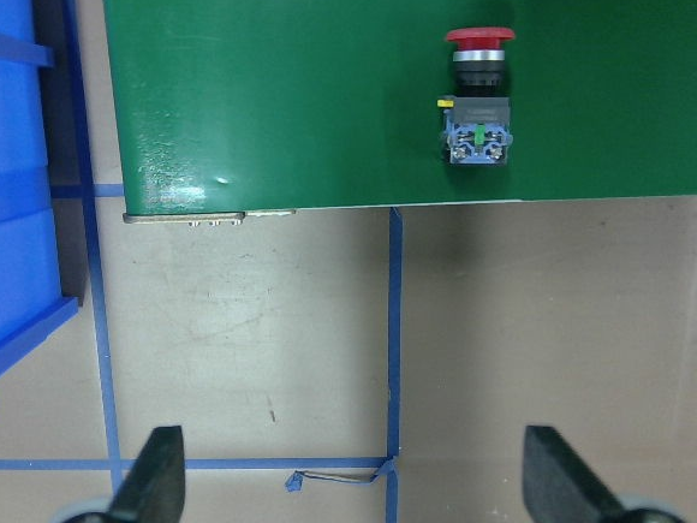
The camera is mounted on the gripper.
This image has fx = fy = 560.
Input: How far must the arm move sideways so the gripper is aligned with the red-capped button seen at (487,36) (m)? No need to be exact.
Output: Relative to the jaws, the side-to-side position of the red-capped button seen at (487,36) is 0.09 metres right.
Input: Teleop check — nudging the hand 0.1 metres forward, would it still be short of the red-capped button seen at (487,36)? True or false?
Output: true
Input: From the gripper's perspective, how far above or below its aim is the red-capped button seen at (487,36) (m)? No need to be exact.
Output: To bring the jaws onto the red-capped button seen at (487,36) vertically in the wrist view, the gripper should travel 0.16 metres up.
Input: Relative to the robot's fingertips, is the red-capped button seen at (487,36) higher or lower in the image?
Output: In the image, the red-capped button seen at (487,36) appears higher than the robot's fingertips.
